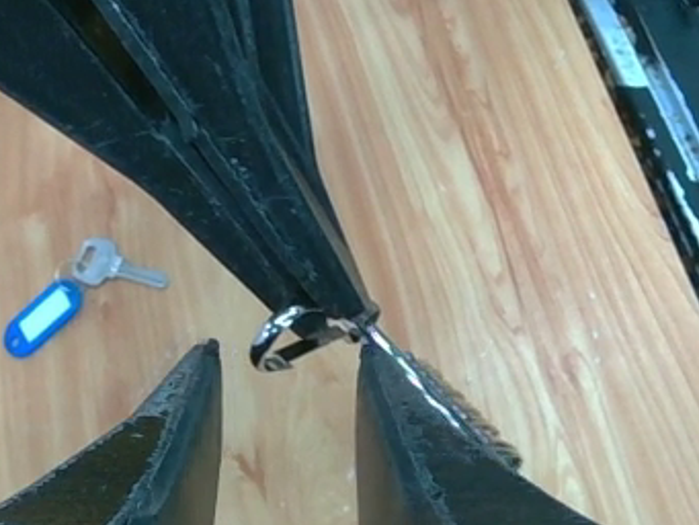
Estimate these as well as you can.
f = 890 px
Q1. Let me check the distance from the spot at pixel (359, 173) to the spot at pixel (263, 437). Give it in meters.
A1. around 0.134 metres

Q2. Find the distance between the spot at pixel (439, 128) and the camera. Give it in meters.
A2. around 0.430 metres

Q3. Distance of the spot at pixel (359, 173) from the lens? Give it in meters.
A3. around 0.431 metres

Q4. is the spot at pixel (185, 130) further away than 0.2 metres from cam
Yes or no?
A4. no

Q5. which of the spot at pixel (390, 411) and the spot at pixel (429, 97) does the camera see from farther away
A5. the spot at pixel (429, 97)

Q6. Depth estimate for the spot at pixel (263, 437), please. Give it in meters.
A6. around 0.396 metres

Q7. Quick check: how far is the spot at pixel (382, 396) from the spot at pixel (185, 130)? Give it in meters.
A7. around 0.046 metres

Q8. Guess how far the spot at pixel (382, 396) is from the lens. Give it in meters.
A8. around 0.120 metres

